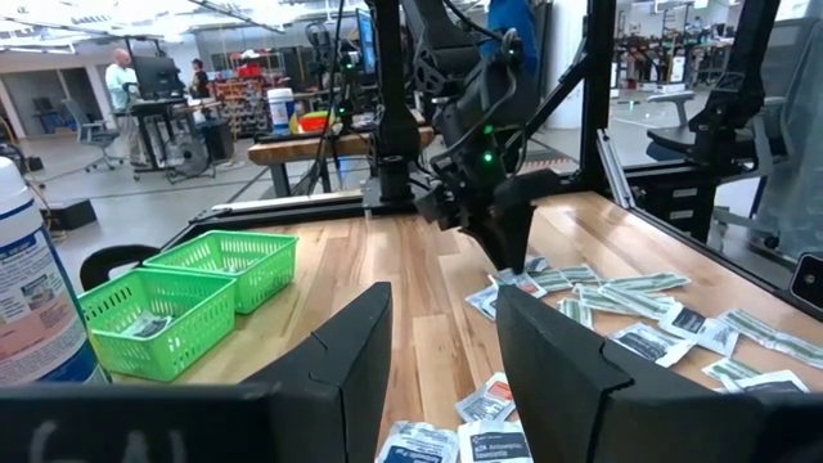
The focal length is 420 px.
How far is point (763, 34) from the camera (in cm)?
69.0
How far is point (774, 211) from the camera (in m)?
2.487
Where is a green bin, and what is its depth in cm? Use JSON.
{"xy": [241, 251], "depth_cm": 57.4}
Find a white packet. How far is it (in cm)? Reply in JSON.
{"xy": [418, 443], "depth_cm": 29.2}
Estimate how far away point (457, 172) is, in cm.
46.3
